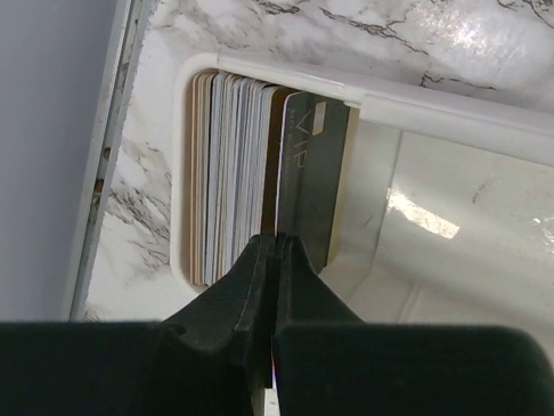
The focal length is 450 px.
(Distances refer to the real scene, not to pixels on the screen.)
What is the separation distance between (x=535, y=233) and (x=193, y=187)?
13.0 centimetres

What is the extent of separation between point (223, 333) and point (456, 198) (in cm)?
13.2

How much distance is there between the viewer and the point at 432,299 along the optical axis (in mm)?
189

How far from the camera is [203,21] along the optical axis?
211 mm

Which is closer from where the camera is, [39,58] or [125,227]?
[39,58]

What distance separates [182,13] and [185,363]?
20.9cm

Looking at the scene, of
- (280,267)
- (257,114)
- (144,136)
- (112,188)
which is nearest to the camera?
(280,267)

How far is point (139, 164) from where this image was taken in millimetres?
264

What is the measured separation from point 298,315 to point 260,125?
8.0 cm

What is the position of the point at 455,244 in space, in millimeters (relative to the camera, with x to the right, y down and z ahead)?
(73, 15, 181)

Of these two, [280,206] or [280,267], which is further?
[280,206]

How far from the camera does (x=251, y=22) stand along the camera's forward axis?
198 mm

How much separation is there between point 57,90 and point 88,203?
0.090 meters

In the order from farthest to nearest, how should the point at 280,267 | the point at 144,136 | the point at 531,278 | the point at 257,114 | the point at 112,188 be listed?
the point at 112,188 → the point at 144,136 → the point at 531,278 → the point at 257,114 → the point at 280,267

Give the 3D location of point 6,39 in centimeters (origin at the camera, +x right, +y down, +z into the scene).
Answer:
(-14.2, -8.9, 23.6)

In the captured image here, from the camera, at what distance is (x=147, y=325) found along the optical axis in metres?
0.035

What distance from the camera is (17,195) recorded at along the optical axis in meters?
0.304

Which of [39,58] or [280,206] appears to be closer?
[280,206]

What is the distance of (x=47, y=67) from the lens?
10.42 inches

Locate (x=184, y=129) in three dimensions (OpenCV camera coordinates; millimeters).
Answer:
(-33, -28, 158)

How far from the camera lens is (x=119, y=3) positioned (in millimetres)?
259

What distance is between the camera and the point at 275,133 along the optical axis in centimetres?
14.9

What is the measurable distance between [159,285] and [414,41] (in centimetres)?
21.2
